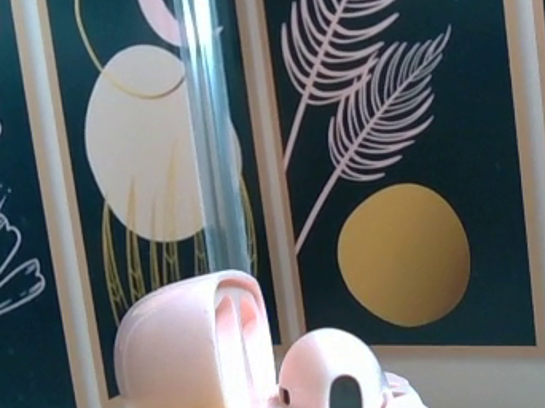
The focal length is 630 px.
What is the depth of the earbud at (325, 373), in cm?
7.4
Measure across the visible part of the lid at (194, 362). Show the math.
True size ≈ 2.2 cm
Edge pixels: (116, 371), (273, 354)
Size in pixels = √((273 - 116)² + (371 - 354)²) = 158 px
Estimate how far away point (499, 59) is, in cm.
70.7
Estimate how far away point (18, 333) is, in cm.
61.7
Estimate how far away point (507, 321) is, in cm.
74.7
